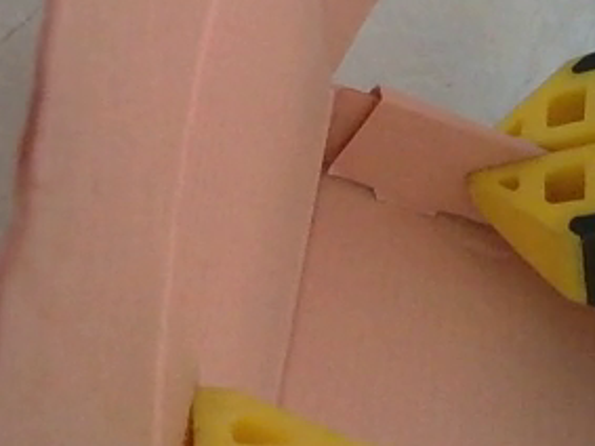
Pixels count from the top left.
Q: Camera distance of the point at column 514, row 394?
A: 25.0 centimetres
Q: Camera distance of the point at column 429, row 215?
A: 25.5 centimetres
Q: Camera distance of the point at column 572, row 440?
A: 25.3 centimetres
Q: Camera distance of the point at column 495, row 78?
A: 32.3 centimetres
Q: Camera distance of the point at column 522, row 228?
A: 22.1 centimetres
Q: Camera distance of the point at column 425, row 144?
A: 22.5 centimetres
